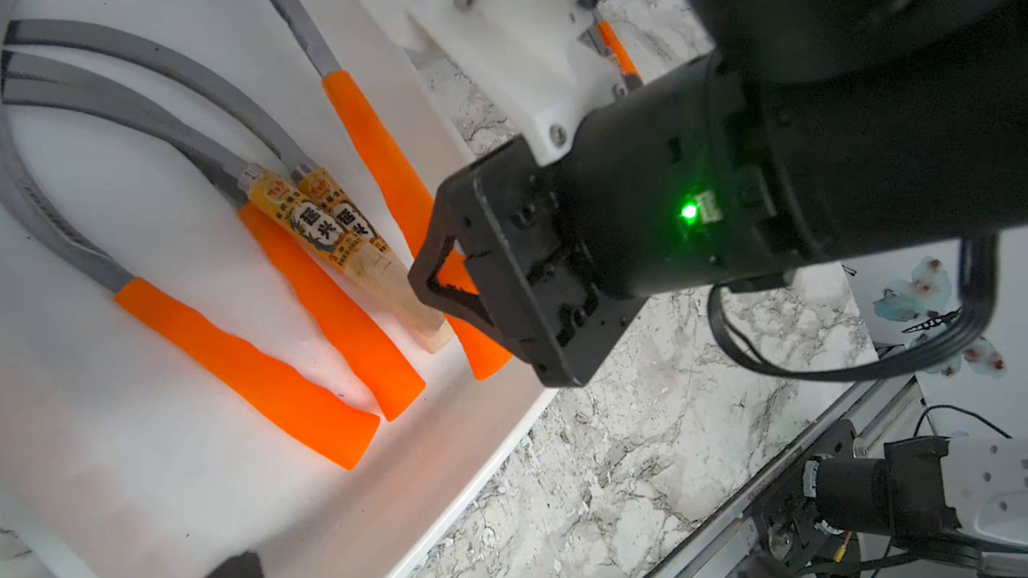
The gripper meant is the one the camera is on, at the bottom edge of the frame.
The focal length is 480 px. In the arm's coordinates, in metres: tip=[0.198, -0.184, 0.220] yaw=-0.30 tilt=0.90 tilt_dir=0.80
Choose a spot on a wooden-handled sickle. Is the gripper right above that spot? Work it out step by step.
Wooden-handled sickle: at (372, 259)
Going straight down, the gripper lands at: (305, 504)
Offset right in the picture ~ 0.017 m
Offset up in the picture ~ 0.124 m
Picture right, in the arm's axes = (cos(yaw), sin(yaw)) = (cos(-0.30), sin(-0.30)) = (0.955, -0.296)
Picture up, in the arm's axes = (-sin(yaw), cos(yaw)) = (0.296, 0.955)
Move = offset right * picture right + offset up * picture up = 0.017 * (0.955, -0.296) + 0.124 * (0.296, 0.955) = (0.053, 0.113) m
Target = tip + move = (0.198, -0.184) + (0.053, 0.113) = (0.251, -0.071) m
Distance to move = sqrt(0.053**2 + 0.113**2) = 0.125 m
Lined up (within 0.02 m)? 0.125 >= 0.02, so no
